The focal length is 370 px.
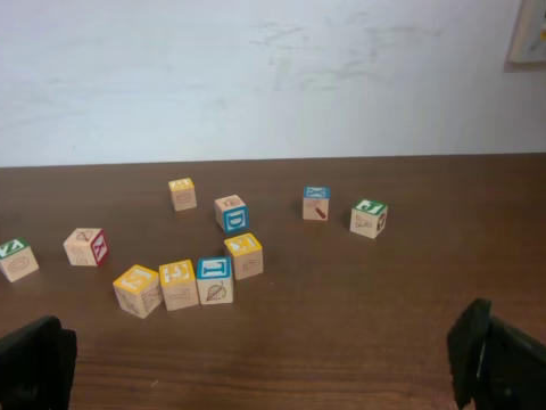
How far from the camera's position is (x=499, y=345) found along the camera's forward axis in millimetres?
80

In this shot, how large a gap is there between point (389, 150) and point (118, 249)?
0.45 metres

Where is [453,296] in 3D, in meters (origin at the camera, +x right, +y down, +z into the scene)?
(0.163, 0.083, 0.347)

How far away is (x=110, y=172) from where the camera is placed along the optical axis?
60.6 cm

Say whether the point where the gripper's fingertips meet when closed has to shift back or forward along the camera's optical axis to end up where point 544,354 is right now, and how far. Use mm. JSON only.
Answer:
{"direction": "back", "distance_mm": 21}

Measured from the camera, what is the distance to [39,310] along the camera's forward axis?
1.101 feet

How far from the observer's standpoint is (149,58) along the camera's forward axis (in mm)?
553

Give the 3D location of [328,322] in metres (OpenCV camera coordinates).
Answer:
(0.047, 0.101, 0.320)

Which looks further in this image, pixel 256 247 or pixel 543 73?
pixel 543 73

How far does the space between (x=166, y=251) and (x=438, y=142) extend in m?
0.47

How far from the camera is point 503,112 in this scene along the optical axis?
0.60m

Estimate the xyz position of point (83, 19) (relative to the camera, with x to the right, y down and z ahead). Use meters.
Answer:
(-0.281, -0.275, 0.524)

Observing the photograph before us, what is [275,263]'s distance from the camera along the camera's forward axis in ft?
1.28

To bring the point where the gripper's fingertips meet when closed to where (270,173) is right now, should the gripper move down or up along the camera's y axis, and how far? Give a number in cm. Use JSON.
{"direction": "up", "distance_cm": 8.4}

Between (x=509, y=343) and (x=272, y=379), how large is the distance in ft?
0.74

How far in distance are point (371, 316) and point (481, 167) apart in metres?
0.38

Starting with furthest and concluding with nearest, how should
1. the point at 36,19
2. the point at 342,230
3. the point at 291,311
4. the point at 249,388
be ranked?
the point at 36,19, the point at 342,230, the point at 291,311, the point at 249,388

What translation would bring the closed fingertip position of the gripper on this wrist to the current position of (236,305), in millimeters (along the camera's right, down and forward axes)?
(-27, 58, 244)

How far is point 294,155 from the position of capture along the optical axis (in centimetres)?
63.6

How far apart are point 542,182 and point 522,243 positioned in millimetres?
178

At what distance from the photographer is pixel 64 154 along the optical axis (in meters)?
0.63

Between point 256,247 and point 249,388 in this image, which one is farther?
point 256,247

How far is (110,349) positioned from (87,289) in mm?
89

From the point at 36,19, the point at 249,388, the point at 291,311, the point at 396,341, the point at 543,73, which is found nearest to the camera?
the point at 249,388

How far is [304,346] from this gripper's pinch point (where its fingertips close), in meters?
0.22

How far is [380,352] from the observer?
11.56 inches

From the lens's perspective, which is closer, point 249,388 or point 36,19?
point 249,388
